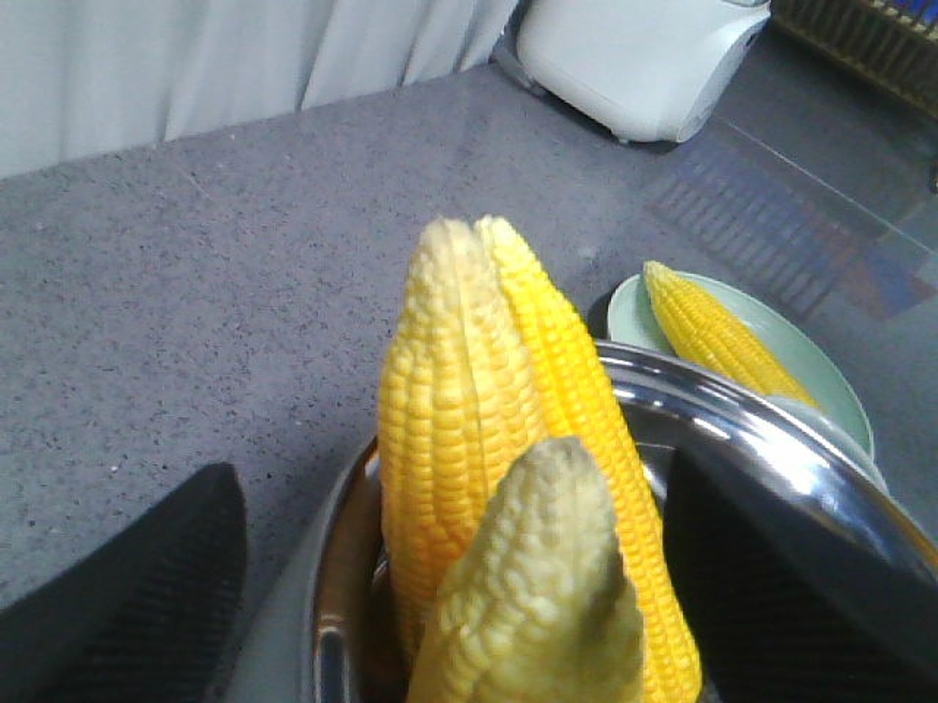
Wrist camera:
how far left-right is the pale green plate relative to the hand
I need it in millimetres. Answer in a sentence.
Answer:
The horizontal offset in the image from the tool tip to the pale green plate is 138 millimeters right.
Along the line the hand is pointing, how far ahead of the fingertips does the pale green plate lie? I need it in millimetres. Answer in a sentence.
Answer:
The approach-axis offset between the TCP and the pale green plate is 397 millimeters.
